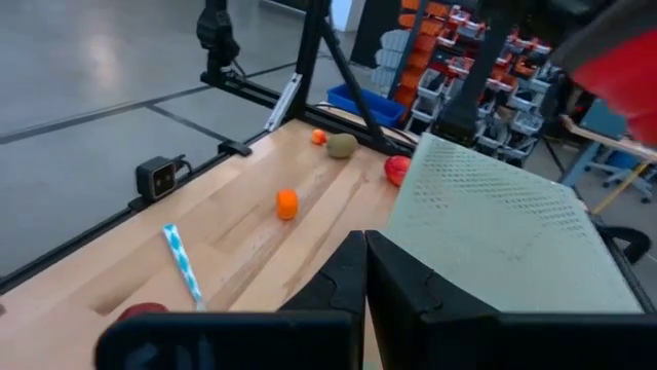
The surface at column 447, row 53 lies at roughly 2.193 m from the camera.
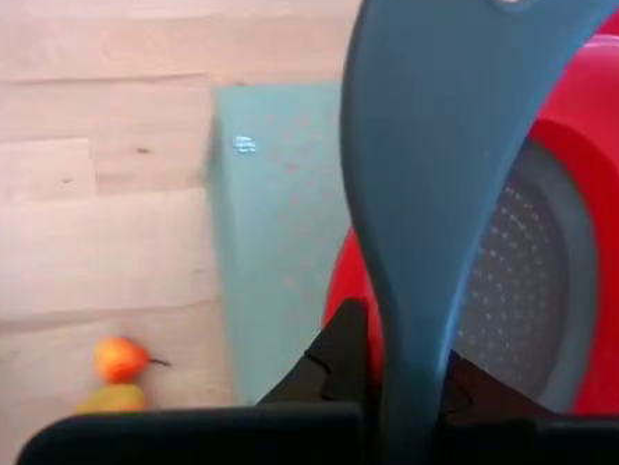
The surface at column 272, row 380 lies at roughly 0.215 m from the camera.
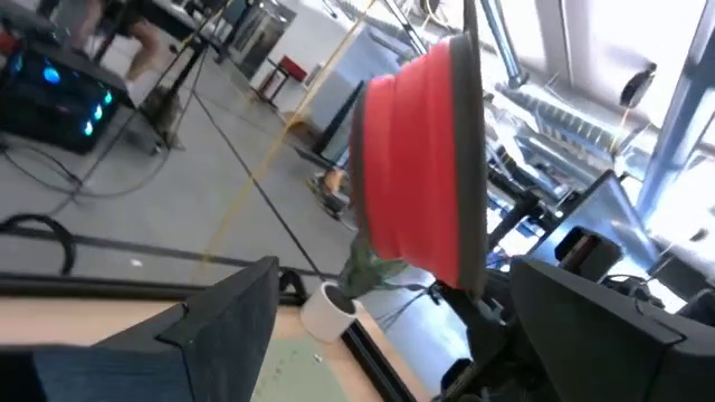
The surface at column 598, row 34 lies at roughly 3.184 m from the camera.
